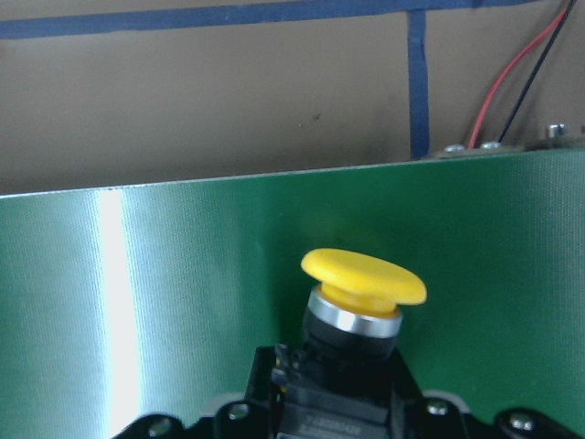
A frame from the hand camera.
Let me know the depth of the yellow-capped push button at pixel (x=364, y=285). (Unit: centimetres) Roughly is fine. ~14cm.
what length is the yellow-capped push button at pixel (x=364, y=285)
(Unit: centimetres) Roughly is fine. ~4cm.
